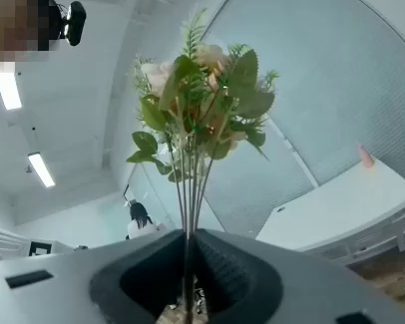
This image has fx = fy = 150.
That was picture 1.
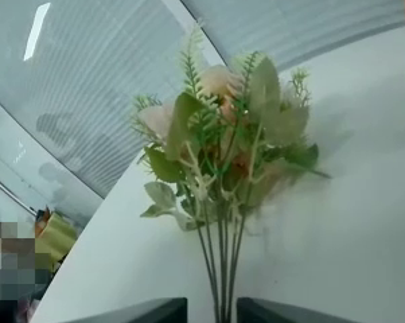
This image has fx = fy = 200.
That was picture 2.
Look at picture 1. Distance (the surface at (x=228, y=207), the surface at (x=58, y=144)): 3.38 meters
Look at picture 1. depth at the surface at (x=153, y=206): 2.69 meters
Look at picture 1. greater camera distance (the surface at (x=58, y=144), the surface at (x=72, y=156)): The surface at (x=72, y=156)
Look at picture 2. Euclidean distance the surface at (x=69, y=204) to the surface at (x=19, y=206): 1.26 meters
